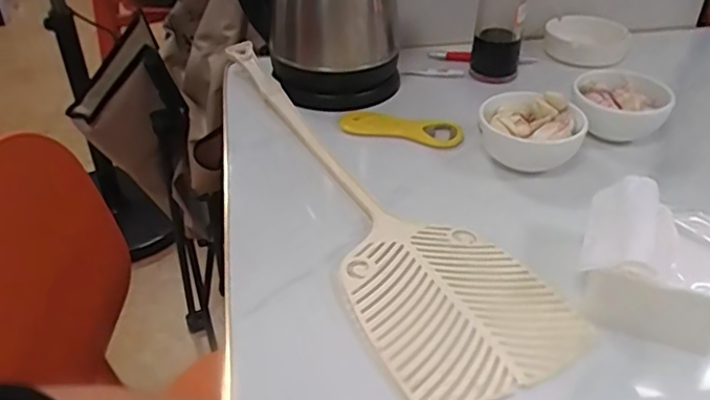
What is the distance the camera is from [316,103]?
71.4 centimetres

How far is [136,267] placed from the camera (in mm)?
1537

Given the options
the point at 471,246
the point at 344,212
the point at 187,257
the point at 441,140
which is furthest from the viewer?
the point at 187,257

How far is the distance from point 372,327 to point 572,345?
0.447 ft

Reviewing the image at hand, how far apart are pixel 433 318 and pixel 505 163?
8.54 inches

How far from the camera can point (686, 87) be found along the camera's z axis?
2.473 ft

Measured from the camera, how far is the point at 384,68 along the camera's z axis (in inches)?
27.69

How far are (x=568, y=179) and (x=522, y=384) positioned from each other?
9.88 inches

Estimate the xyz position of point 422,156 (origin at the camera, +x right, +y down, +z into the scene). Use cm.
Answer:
(7.2, -4.6, 65.3)

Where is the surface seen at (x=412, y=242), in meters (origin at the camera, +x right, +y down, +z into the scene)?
(0.046, 0.034, 0.498)

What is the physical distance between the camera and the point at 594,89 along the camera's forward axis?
24.91 inches

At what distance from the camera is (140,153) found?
106.1cm

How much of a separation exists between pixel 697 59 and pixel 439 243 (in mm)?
547

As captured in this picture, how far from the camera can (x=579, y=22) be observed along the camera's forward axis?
85.4 cm

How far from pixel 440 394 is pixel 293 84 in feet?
1.383

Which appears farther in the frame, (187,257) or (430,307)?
(187,257)

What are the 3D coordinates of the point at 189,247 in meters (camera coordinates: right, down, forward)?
(-0.337, 0.097, 1.252)

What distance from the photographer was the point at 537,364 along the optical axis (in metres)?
0.407

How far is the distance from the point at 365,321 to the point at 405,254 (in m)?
0.078

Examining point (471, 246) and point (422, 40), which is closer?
point (471, 246)

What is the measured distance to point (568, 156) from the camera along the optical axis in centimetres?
57.6

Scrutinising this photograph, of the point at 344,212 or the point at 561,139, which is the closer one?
the point at 561,139

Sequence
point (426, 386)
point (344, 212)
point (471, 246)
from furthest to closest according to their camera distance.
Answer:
point (344, 212) > point (471, 246) > point (426, 386)
